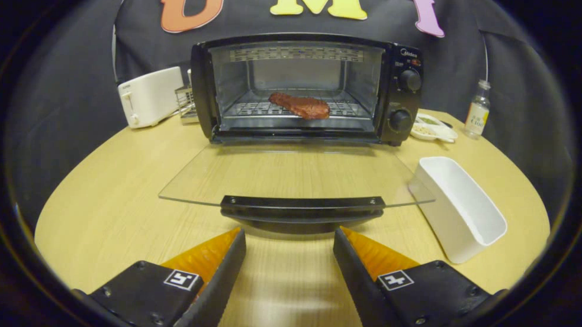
Between the point at 353,212 and the point at 299,54, what's closest to the camera?
[a] the point at 353,212
[b] the point at 299,54
[a]

So how far is the point at 156,144 from the point at 434,190?
[a] 904 millimeters
[b] 463 millimeters
[b]

How much greater is the camera distance to the point at 287,103 than to the point at 434,190?
[a] 261 millimeters
[b] 123 millimeters
[b]

How far off is the point at 251,221 from whoever took this picture?
[a] 147 millimeters
[b] 217 millimeters
[a]

Which one is more distant from the lens: the point at 156,144 or the point at 259,168?
[a] the point at 259,168
[b] the point at 156,144
[b]

Between the point at 287,103 and the point at 251,221, what's the distance?
[a] 117 millimeters
[b] 214 millimeters
[b]

